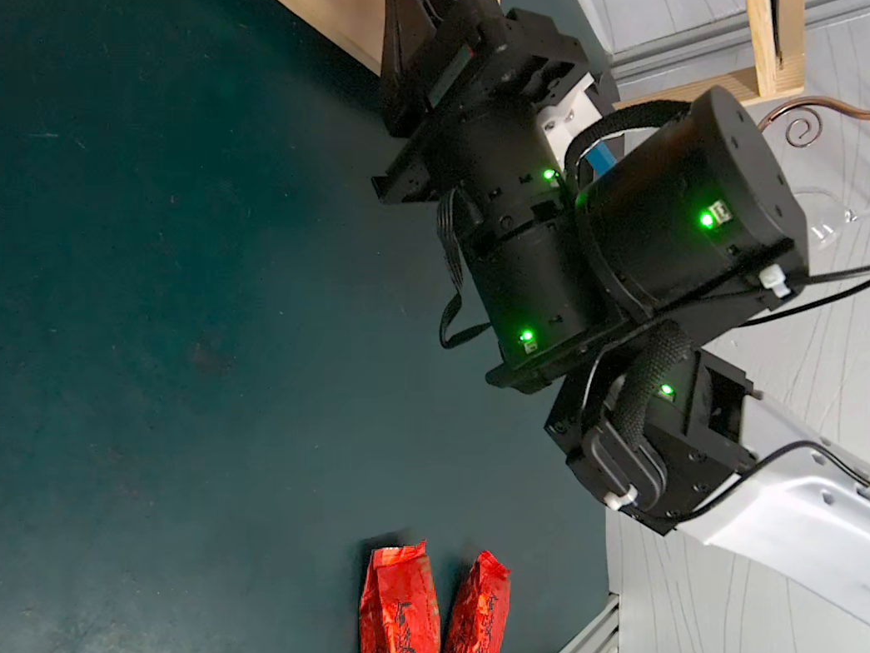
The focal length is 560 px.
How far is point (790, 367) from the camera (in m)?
0.701
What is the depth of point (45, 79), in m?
0.196
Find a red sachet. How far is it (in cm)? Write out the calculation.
Position in the image: (400, 623)
Opposite edges: (360, 640), (439, 640)
Size in pixels = 439 - 360 = 79 px
True size: about 5.1 cm
Depth = focal length * true size / size in pixels = 560 * 5.1 / 79 = 36.2 cm
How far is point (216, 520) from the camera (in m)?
0.253
